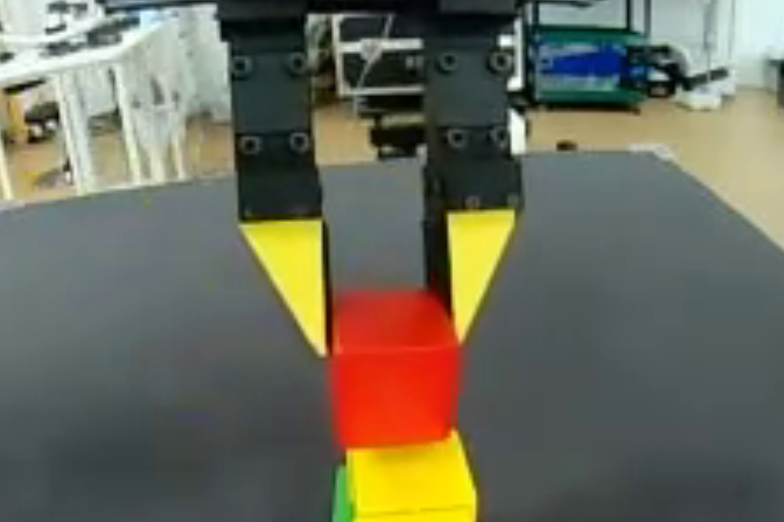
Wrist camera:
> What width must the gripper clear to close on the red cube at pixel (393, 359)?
3.2 cm
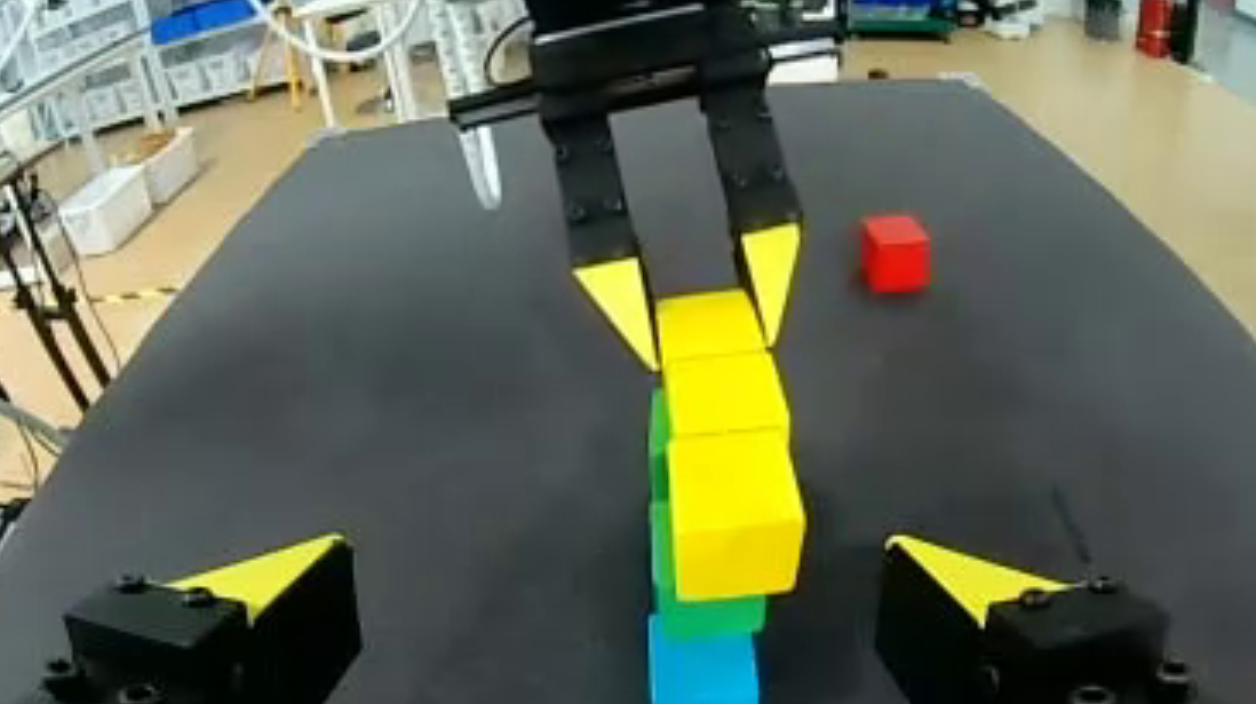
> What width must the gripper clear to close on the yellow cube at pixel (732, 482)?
2.9 cm
